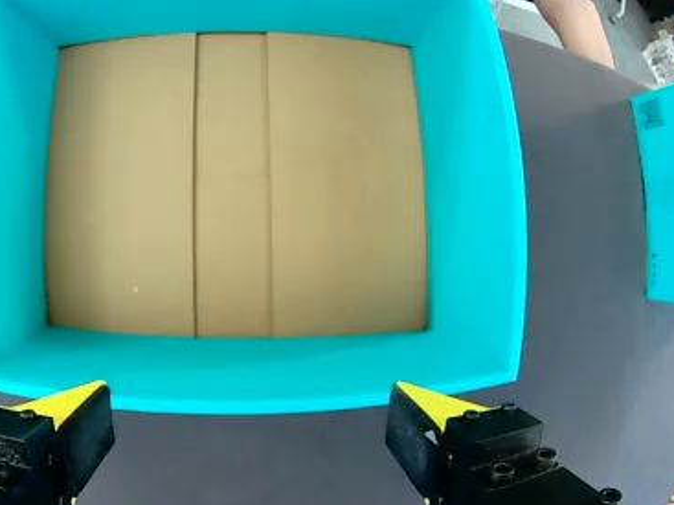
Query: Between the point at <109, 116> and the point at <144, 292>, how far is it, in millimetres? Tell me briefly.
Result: Approximately 165 millimeters.
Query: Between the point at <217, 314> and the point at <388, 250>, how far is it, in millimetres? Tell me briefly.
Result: Approximately 161 millimeters.
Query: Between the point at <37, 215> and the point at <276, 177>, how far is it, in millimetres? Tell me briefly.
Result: Approximately 220 millimeters.
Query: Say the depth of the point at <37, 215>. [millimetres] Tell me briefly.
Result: Close to 267 millimeters.
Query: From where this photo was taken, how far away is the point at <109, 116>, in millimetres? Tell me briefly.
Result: About 290 millimeters.
